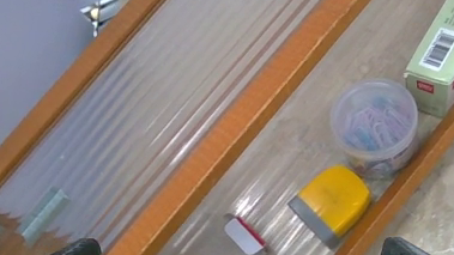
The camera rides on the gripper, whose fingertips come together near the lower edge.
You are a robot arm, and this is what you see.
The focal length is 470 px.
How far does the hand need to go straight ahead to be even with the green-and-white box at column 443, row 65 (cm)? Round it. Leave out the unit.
18
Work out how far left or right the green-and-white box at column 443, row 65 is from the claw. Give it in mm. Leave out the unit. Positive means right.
132
